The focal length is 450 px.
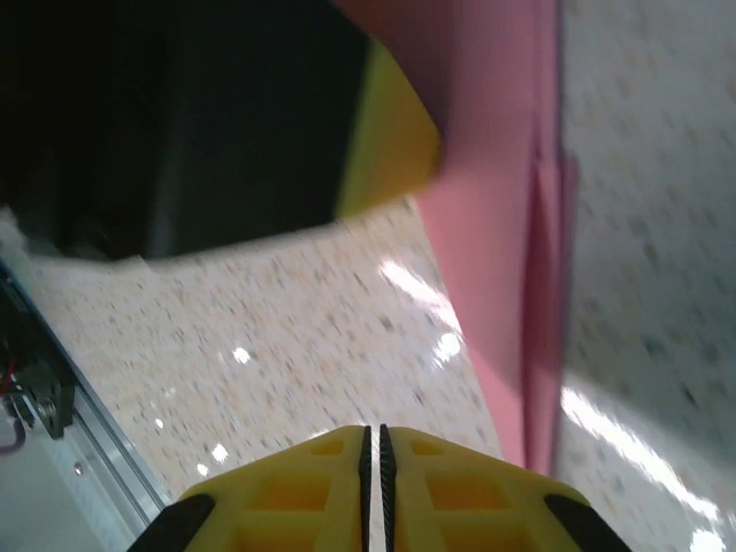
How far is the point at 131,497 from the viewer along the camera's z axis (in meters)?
0.293

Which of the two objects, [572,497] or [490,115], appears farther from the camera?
[490,115]

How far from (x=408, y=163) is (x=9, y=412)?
45.7cm

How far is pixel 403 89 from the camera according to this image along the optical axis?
0.091m

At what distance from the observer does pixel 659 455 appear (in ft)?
0.330

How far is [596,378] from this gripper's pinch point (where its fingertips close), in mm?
55

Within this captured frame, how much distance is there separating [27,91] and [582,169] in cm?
10.4

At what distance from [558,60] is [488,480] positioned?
0.088 metres

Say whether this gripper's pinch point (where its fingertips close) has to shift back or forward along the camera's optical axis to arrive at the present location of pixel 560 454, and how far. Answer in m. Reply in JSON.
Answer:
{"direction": "forward", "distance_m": 0.021}

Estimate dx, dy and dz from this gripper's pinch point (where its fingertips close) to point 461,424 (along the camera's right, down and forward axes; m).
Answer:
(0.025, 0.007, 0.037)

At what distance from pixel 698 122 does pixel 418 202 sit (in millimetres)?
65

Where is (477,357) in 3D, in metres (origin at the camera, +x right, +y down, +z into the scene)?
(0.030, 0.021, 0.123)

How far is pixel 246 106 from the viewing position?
77 millimetres

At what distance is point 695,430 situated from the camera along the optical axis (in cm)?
9.5

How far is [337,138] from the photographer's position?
3.33 inches

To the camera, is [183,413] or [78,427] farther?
[78,427]

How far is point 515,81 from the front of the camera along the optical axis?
0.104 meters

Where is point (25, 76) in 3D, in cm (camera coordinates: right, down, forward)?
(-5.1, -3.0, 6.6)

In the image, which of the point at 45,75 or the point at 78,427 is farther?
the point at 78,427

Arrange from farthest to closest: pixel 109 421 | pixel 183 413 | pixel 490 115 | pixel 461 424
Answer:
pixel 109 421
pixel 183 413
pixel 461 424
pixel 490 115

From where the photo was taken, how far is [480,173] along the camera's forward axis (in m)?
0.114

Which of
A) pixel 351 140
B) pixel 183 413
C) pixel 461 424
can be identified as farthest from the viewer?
pixel 183 413

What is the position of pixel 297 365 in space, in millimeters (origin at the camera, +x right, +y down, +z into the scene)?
(-27, 32, 169)

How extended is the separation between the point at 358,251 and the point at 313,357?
4.6 centimetres

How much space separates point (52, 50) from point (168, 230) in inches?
1.28

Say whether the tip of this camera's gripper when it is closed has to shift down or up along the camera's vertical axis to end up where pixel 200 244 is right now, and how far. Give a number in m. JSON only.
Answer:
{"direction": "up", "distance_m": 0.041}

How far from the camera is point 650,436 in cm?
10.1
